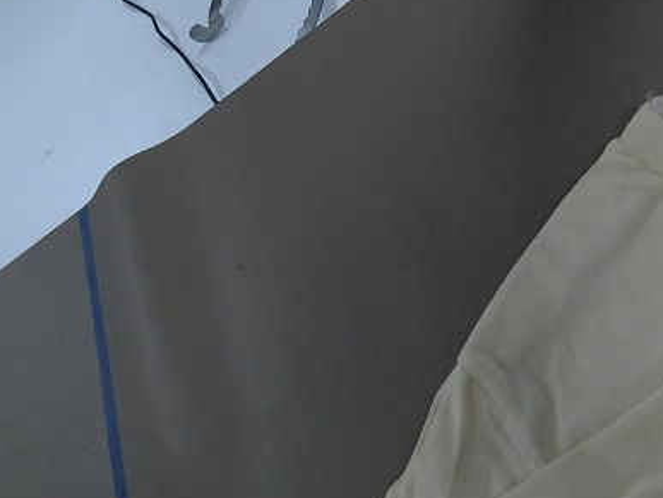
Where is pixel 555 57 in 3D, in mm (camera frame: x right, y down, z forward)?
(105, -90, 371)

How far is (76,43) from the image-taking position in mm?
820

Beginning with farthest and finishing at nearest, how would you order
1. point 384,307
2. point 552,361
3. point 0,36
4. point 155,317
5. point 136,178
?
point 0,36
point 136,178
point 155,317
point 384,307
point 552,361

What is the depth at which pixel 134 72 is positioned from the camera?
0.75 meters

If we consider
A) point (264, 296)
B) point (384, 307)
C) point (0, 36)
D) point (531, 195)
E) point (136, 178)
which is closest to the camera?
point (531, 195)

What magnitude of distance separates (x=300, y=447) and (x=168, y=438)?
0.308 ft

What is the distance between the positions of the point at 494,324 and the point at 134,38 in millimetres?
540

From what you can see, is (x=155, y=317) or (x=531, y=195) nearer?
(x=531, y=195)

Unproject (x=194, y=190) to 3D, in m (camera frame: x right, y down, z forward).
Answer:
(-0.086, -0.036, 0.493)

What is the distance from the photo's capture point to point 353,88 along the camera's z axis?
0.44 metres

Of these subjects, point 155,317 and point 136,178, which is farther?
point 136,178

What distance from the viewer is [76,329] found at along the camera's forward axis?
20.67 inches

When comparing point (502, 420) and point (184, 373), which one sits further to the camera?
point (184, 373)

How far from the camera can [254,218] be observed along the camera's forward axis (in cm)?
45.7

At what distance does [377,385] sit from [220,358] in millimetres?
106

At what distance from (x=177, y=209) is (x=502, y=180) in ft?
0.72

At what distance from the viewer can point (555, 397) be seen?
1.080ft

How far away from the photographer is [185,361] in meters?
0.46

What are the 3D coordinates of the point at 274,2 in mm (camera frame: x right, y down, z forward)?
(-47, -206, 660)

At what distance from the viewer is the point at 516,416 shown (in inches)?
13.25

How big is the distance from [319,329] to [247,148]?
131 mm

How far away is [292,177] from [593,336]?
0.19 metres

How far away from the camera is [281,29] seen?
2.121ft
